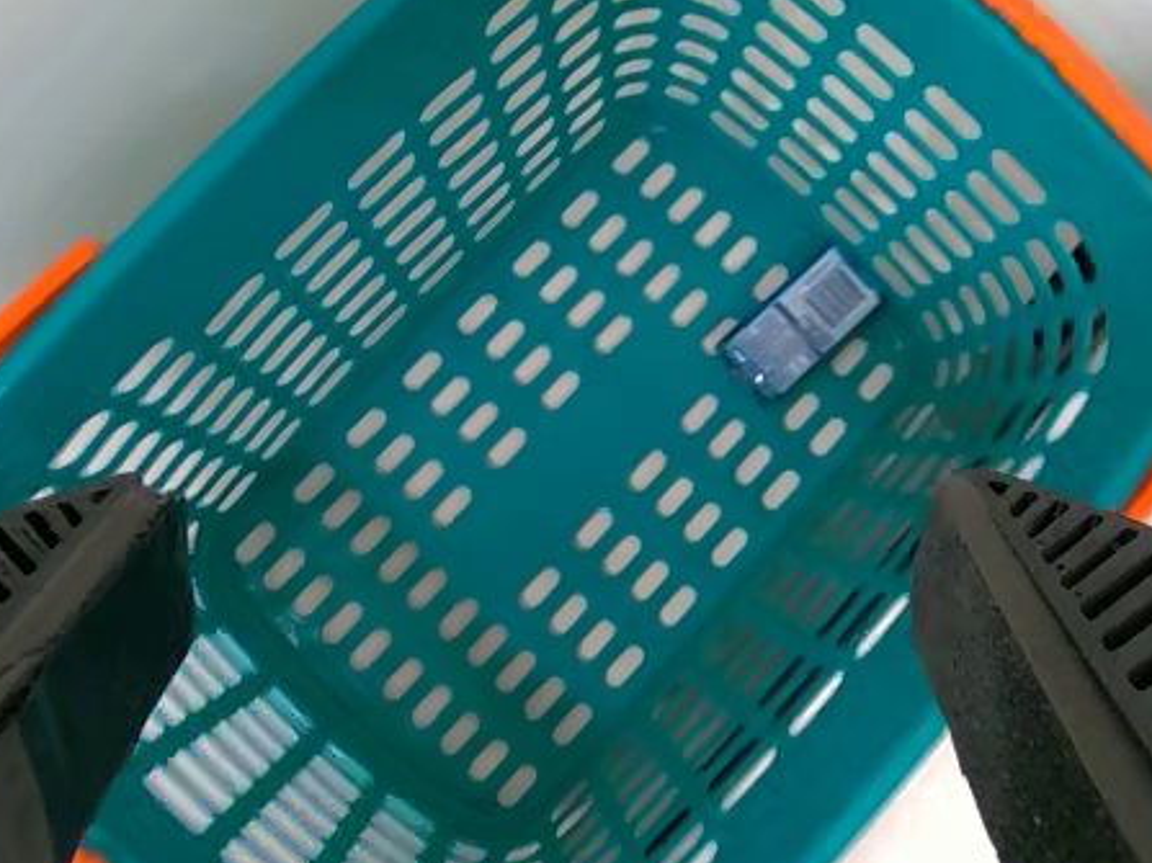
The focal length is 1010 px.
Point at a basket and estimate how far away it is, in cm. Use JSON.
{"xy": [550, 686], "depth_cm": 46.6}
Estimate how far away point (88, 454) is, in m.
0.321
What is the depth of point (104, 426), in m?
0.317
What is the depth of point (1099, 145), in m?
0.327
